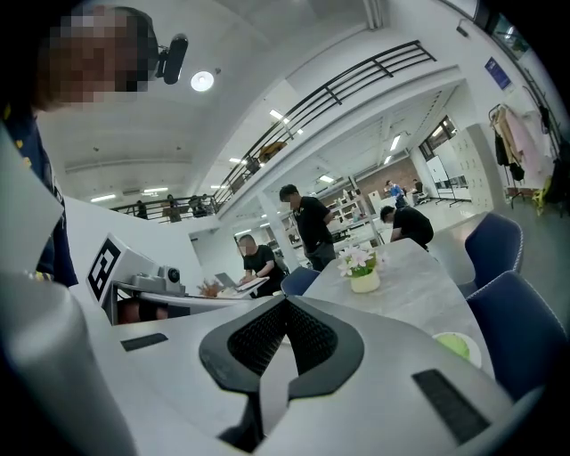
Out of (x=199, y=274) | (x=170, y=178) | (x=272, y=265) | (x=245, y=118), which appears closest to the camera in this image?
(x=272, y=265)

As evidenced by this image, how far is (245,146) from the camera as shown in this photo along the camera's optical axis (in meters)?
4.127

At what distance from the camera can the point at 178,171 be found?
13.558ft

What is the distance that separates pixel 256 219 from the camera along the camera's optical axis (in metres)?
5.387

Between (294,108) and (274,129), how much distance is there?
2.351ft

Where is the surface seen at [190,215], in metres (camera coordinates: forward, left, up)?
(4.077, 3.341, 0.549)

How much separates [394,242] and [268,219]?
2859 millimetres

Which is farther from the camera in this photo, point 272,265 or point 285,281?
point 272,265

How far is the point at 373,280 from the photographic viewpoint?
0.471 meters

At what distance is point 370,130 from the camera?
253.9cm

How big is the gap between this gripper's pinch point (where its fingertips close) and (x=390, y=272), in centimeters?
65.4

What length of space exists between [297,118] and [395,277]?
3.400 m

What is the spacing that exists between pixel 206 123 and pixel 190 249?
358.8cm

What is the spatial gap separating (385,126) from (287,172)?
2.774m

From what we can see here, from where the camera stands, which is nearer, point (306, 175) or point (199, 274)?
point (199, 274)

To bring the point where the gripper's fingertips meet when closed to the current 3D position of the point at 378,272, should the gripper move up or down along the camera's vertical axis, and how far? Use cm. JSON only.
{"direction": "down", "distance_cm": 14.8}

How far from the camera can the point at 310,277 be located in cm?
94.5

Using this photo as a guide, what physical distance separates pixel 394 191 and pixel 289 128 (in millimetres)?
3769

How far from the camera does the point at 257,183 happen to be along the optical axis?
3.293 meters

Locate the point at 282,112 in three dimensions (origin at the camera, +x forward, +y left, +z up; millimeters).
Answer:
(3251, 108, 3570)

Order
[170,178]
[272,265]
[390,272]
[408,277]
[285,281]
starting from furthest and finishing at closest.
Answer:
[170,178]
[272,265]
[285,281]
[390,272]
[408,277]

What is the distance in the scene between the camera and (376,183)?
4768 millimetres

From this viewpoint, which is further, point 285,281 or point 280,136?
point 280,136

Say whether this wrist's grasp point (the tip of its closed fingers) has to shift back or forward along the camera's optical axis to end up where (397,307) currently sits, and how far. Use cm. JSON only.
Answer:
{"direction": "forward", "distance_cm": 21.6}

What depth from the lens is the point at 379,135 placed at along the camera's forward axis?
283.8cm

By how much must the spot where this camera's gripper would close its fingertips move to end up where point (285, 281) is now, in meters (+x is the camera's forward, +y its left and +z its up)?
(0.764, -0.001, -0.284)

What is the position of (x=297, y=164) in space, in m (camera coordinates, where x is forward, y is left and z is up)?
(2.690, -0.247, 1.444)
